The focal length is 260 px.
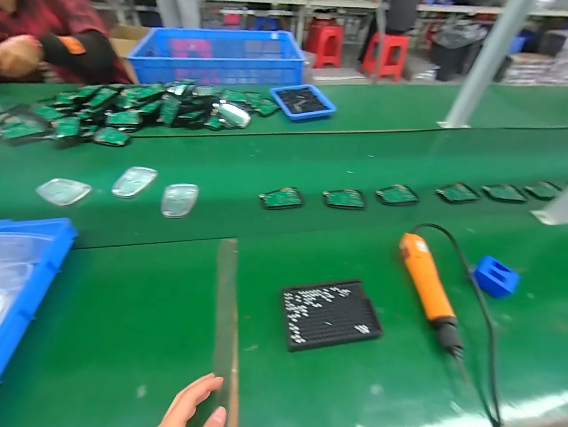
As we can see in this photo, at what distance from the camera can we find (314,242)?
2.413ft

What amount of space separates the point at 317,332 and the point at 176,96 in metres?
0.769

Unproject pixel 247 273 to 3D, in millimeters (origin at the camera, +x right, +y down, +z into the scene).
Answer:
(-100, 163, 693)

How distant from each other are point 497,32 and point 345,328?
910 millimetres

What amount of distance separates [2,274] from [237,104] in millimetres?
706

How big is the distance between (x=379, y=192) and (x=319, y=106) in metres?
0.451

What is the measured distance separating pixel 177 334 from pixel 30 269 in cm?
27.6

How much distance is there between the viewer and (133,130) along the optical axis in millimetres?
771

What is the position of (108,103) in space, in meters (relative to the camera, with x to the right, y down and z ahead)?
(-0.545, -0.343, 0.799)

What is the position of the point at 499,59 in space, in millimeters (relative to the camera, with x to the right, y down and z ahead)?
(620, -441, 737)

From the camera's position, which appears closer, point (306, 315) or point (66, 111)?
point (306, 315)

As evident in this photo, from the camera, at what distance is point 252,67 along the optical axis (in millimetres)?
1207

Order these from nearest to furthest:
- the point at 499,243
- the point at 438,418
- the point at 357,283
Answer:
1. the point at 438,418
2. the point at 357,283
3. the point at 499,243

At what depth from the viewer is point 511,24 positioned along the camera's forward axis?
2.251 feet

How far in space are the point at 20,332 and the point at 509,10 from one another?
1243 millimetres

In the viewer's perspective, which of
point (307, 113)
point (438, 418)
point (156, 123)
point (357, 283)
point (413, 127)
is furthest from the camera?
point (413, 127)

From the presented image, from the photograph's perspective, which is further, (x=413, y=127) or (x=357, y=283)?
(x=413, y=127)

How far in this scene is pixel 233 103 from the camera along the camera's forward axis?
2.801 feet

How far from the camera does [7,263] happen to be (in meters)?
0.414

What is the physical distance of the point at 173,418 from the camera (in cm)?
23.9

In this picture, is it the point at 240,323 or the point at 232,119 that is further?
the point at 232,119

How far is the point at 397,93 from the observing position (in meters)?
0.974

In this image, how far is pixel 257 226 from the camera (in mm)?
701
